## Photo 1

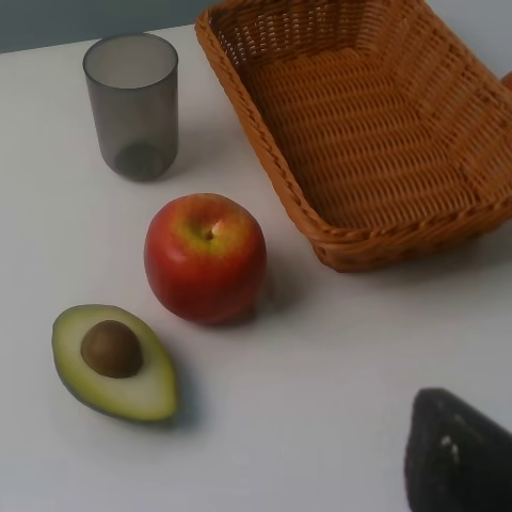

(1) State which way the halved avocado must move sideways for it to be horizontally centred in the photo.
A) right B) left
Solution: A) right
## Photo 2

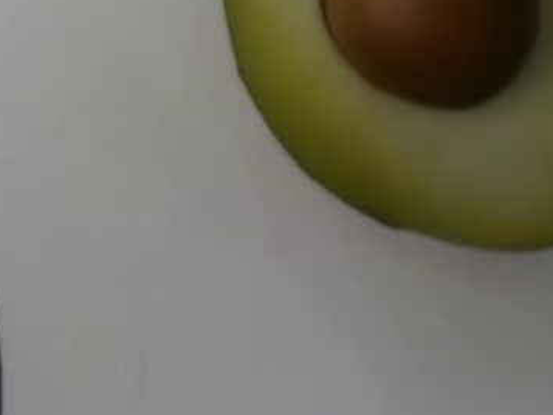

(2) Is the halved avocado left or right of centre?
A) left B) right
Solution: B) right
